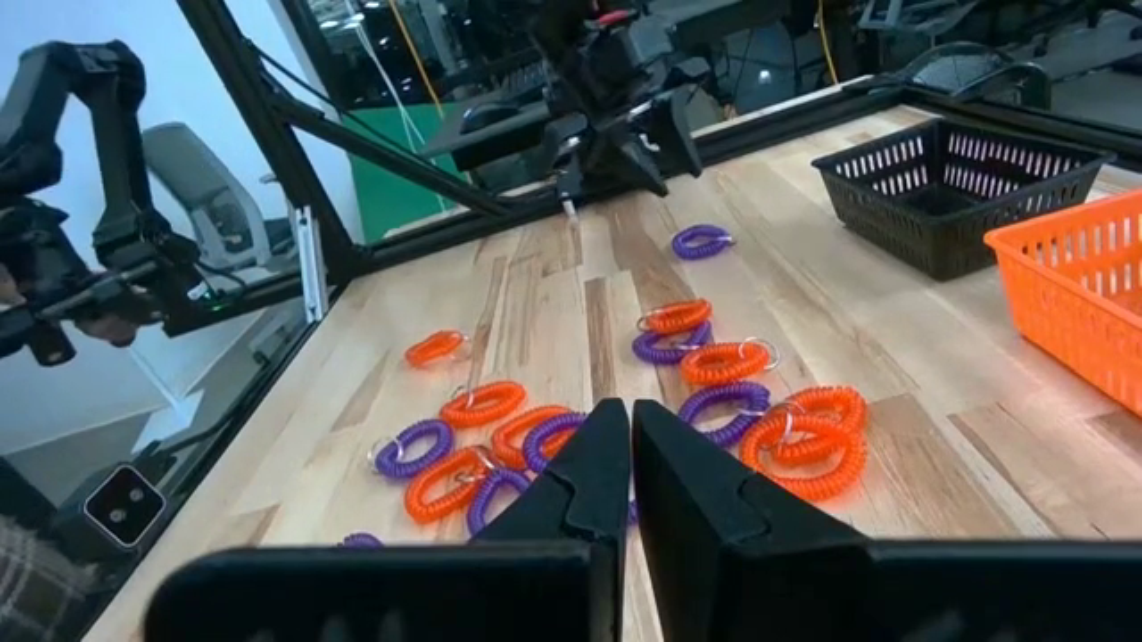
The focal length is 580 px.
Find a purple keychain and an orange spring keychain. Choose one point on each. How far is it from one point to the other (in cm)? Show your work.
Purple keychain: at (700, 241), depth ≈ 52.8 cm
Orange spring keychain: at (489, 402), depth ≈ 41.2 cm
Difference in the image plane ≈ 21.8 cm
Depth difference = 52.8 - 41.2 = 11.6 cm
Total distance = sqrt(difference in the image plane^2 + depth difference^2) = sqrt(21.8^2 + 11.6^2) = 24.7 cm
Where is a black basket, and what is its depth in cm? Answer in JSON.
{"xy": [946, 181], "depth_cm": 45.6}
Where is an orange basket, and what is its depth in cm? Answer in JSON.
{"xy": [1067, 255], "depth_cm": 29.4}
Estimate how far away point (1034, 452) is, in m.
0.247
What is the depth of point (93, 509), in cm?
36.5
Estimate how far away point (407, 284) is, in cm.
68.7
